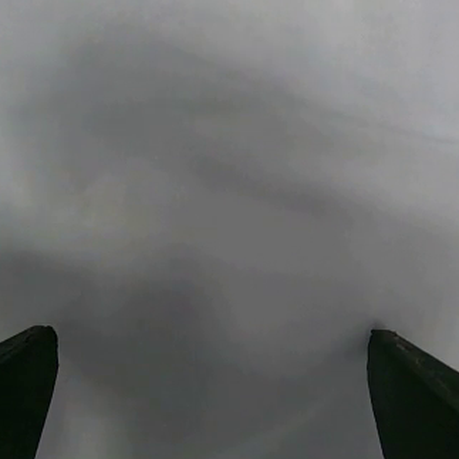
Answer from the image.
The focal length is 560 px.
How far off are the gripper fingertips from the white cloth seen at column 219, row 152?
=> roughly 0.049 m
